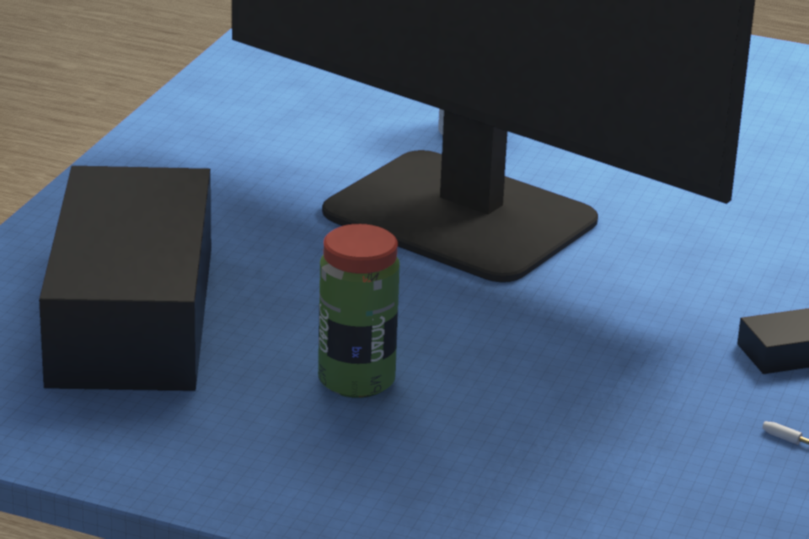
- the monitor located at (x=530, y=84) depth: 1.97 metres
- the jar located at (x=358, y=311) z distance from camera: 1.76 metres
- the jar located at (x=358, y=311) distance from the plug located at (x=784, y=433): 0.35 metres
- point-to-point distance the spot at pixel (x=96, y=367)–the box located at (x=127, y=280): 0.07 metres
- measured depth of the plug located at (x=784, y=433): 1.77 metres
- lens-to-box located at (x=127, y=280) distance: 1.79 metres
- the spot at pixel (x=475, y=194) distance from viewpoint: 2.07 metres
